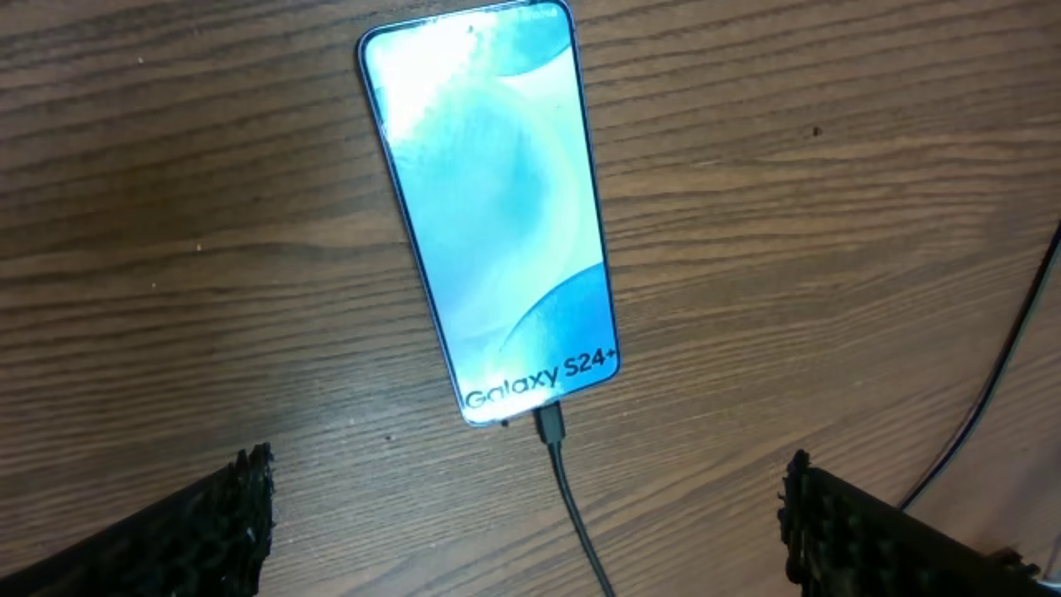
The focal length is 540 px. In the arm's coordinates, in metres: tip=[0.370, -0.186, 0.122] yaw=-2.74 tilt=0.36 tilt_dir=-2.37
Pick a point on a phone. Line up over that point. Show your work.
Phone: pixel (473, 77)
Spot straight below the gripper: (421, 287)
Error right in the image ≈ 0.021 m
Error up in the image ≈ 0.075 m
Image right, in the arm's axes = (cos(yaw), sin(yaw)) = (cos(-2.74), sin(-2.74)) = (-0.920, -0.391)
Image up, in the arm's axes = (-sin(yaw), cos(yaw)) = (0.391, -0.920)
Move = error right * image right + error up * image up = 0.021 * (-0.920, -0.391) + 0.075 * (0.391, -0.920) = (0.010, -0.077) m
Goal = tip + move = (0.370, -0.186) + (0.010, -0.077) = (0.380, -0.263) m
Length of the move = sqrt(0.010^2 + (-0.077)^2) = 0.078 m
Lined up to begin with (within 0.02 m)? 0.078 >= 0.02, so no
